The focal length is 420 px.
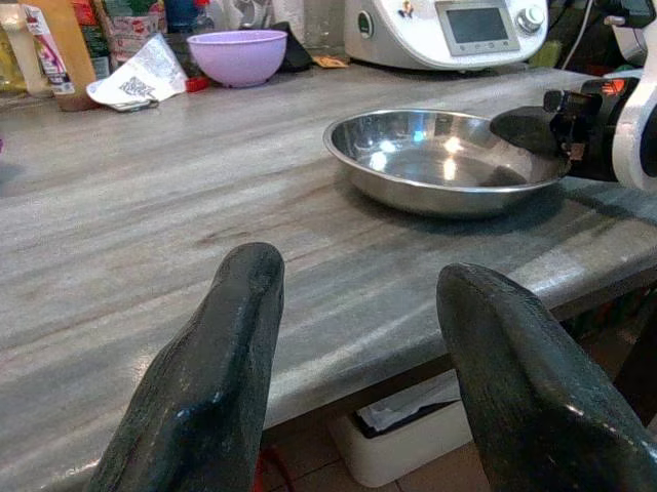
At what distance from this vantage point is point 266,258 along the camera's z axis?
95 millimetres

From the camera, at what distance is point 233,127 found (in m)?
0.43

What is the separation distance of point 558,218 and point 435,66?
39.8 cm

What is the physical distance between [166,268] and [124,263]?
1.01 inches

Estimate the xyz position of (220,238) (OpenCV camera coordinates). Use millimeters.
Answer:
(-65, -4, 243)

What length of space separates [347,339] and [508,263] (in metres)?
0.10

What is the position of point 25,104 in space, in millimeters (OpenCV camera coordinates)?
(-400, -186, 535)

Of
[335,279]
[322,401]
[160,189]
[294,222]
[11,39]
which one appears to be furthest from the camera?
[11,39]

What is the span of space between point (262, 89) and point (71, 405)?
0.50 m

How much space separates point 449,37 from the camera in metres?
0.57

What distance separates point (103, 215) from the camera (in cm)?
27.2

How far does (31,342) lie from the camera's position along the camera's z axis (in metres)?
0.17

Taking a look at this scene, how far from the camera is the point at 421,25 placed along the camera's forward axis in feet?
1.86

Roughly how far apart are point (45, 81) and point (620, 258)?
647 mm

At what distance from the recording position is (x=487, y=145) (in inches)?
12.25

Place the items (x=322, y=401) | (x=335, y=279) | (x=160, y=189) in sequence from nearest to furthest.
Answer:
(x=322, y=401) < (x=335, y=279) < (x=160, y=189)

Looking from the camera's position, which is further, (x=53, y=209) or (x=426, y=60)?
(x=426, y=60)

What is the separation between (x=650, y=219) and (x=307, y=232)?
20.6 cm

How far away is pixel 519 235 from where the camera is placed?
0.24 m

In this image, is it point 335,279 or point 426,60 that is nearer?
point 335,279

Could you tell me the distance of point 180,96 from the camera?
551mm

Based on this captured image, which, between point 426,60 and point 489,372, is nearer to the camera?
point 489,372

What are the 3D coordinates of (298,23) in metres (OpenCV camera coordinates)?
(-0.056, -0.379, 0.695)
